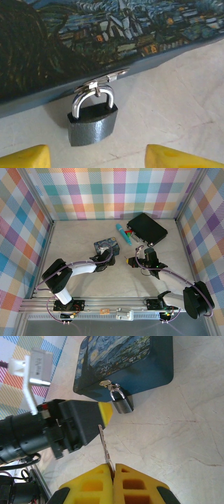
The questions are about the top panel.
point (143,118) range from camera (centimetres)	16
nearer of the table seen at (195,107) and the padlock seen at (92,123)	padlock
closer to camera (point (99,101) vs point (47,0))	point (47,0)
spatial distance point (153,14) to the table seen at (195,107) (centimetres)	12
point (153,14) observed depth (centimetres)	9
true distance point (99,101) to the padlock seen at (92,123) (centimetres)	4
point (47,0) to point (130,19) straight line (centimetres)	3
